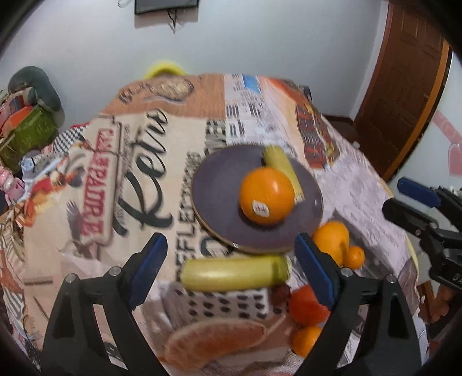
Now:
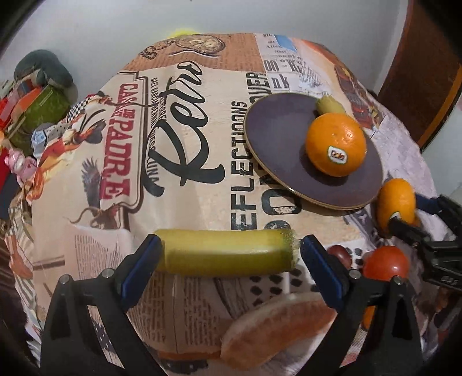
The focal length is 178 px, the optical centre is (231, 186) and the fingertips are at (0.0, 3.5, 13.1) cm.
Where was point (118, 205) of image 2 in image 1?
[93, 241]
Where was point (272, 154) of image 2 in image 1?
[210, 206]
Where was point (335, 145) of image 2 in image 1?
[259, 199]
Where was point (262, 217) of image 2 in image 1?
[199, 258]
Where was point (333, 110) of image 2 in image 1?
[274, 160]
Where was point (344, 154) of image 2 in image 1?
[266, 207]
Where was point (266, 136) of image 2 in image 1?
[208, 191]
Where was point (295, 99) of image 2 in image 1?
[242, 152]
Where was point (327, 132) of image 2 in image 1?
[254, 188]
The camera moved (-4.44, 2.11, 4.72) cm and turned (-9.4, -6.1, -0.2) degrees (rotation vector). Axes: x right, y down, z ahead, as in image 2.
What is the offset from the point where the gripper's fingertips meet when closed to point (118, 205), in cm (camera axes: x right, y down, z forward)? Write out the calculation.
Same point in image 1: (93, 241)
Lens distortion: too large to triangulate
Depth by eye ≈ 14.8 cm
Right of the camera ≈ -11.0 cm
Down from the camera ≈ 1.9 cm
From the fingertips = (right, down, depth) - fingertips = (-11.0, 1.9, 14.8) - (0.0, 3.5, 13.1) = (-11.0, -1.6, 1.7) cm
Would the fingertips close on that exact spot? no
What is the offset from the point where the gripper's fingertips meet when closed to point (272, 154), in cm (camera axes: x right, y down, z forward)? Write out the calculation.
Same point in image 1: (210, 206)
Lens distortion: small
Without the rotation = (210, 206) rotated by (9.4, 6.1, 0.2) degrees = (229, 177)
Parallax in x = 229 - 272 = -43 px
Pixels from centre = 229 - 231 = -2 px
Depth = (focal length * move right - pixels from centre * move ahead) / parallax = (178 * (-4.44) - (-2) * 4.72) / (-43) = (-790.32 - (-9.44)) / (-43) = -780.88 / (-43) = 18.2 cm
Right of the camera ≈ 4.3 cm
Down from the camera ≈ -3.4 cm
From the fingertips = (right, down, depth) - fingertips = (4.3, -3.4, 18.2) - (0.0, 3.5, 13.1) = (4.3, -6.9, 5.1) cm
Would the fingertips close on that exact spot? no
